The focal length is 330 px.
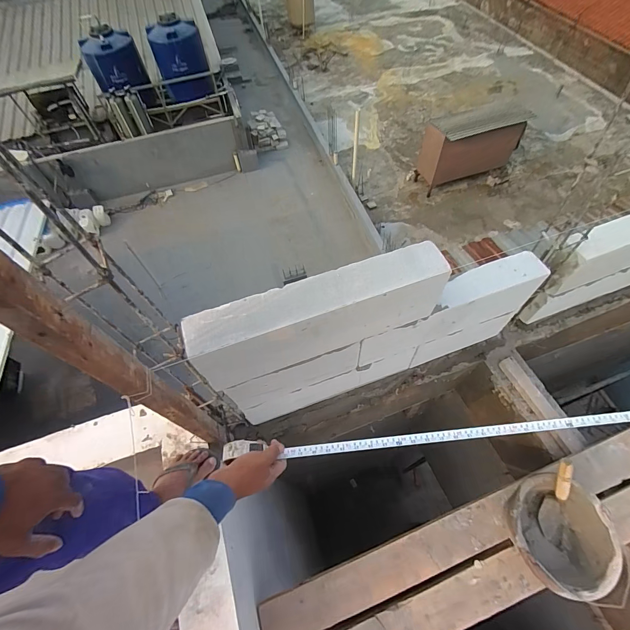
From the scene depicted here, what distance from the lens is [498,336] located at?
50.86 inches

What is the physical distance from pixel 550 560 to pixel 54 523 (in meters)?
1.085

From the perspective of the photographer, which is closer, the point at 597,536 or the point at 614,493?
the point at 597,536

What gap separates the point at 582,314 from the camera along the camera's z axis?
1353 mm

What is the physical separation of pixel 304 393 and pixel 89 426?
64.1cm

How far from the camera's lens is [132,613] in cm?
30.3

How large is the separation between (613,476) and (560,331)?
550 millimetres

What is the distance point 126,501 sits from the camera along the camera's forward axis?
642mm

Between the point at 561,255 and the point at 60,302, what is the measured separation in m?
1.194

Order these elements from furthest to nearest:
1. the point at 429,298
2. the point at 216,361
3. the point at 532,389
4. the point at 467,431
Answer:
the point at 532,389 → the point at 429,298 → the point at 216,361 → the point at 467,431

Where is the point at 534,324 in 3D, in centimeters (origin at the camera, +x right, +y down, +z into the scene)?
(86.7, 3.6, 131.9)

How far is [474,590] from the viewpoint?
0.897 meters

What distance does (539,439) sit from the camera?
1.155m

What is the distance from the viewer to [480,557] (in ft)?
3.026

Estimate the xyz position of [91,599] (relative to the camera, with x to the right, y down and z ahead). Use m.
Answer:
(-0.195, 0.248, 0.292)

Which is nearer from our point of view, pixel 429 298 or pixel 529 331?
pixel 429 298

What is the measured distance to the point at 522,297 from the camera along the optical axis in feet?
3.425

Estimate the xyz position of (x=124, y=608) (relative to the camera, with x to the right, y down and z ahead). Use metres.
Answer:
(-0.172, 0.264, 0.301)

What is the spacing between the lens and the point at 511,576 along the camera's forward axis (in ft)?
2.955

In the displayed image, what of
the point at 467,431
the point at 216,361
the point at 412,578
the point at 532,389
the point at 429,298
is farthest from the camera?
the point at 532,389

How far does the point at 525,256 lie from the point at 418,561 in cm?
91.9

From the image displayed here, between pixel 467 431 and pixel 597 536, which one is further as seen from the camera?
pixel 597 536

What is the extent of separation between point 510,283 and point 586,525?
64.7 centimetres
